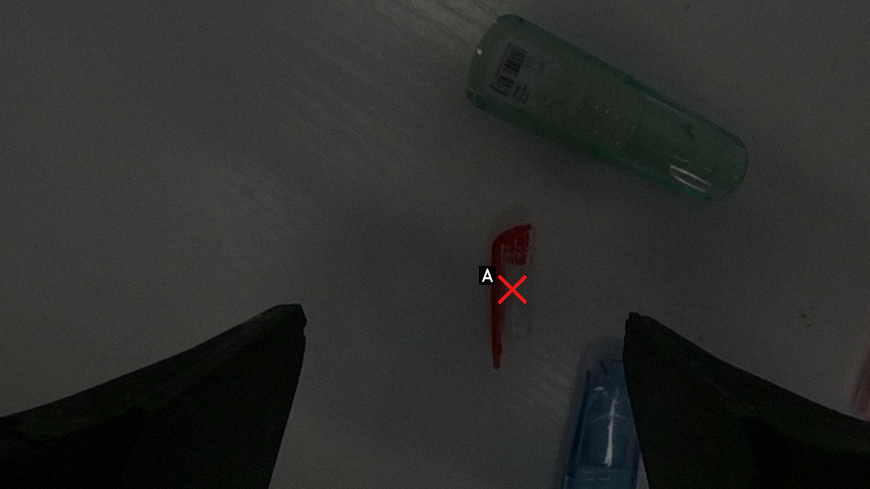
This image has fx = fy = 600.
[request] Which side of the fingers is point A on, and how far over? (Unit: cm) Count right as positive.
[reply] 1.5
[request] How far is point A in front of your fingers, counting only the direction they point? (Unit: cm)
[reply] 3.3
